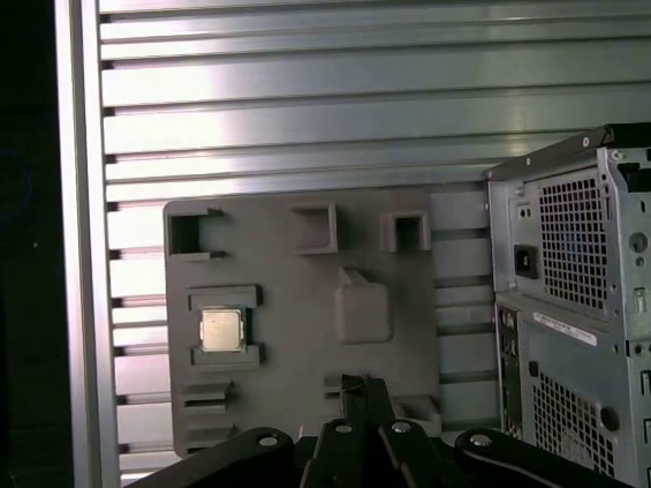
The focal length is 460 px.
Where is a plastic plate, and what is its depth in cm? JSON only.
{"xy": [292, 303], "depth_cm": 37.3}
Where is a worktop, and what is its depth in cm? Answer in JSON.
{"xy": [315, 107], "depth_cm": 38.5}
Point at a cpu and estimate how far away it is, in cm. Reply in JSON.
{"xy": [222, 330], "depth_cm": 35.7}
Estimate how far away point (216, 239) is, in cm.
37.5
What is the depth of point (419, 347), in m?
0.375
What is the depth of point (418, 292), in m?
0.377
